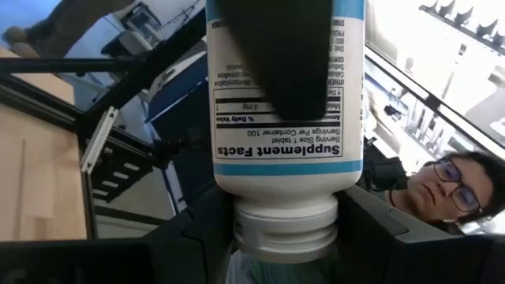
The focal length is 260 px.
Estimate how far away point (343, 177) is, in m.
0.08
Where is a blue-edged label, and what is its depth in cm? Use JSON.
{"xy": [353, 166], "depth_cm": 8.1}
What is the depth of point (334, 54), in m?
0.07
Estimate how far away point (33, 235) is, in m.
0.37
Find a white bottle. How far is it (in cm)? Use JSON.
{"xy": [285, 162], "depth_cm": 7.7}
